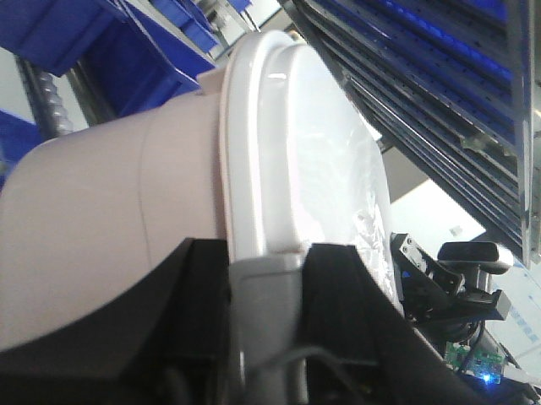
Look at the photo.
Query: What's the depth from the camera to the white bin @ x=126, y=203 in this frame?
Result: 15.2 cm.
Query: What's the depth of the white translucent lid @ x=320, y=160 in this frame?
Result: 16.0 cm.
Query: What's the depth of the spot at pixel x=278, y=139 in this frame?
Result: 12.8 cm.
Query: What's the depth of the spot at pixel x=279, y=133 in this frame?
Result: 13.0 cm.
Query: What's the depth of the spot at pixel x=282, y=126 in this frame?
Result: 13.2 cm.
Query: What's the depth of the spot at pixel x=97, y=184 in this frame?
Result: 16.2 cm.
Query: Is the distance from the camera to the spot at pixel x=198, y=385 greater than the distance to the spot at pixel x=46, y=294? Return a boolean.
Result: False
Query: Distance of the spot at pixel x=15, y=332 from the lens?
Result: 16.0 cm.
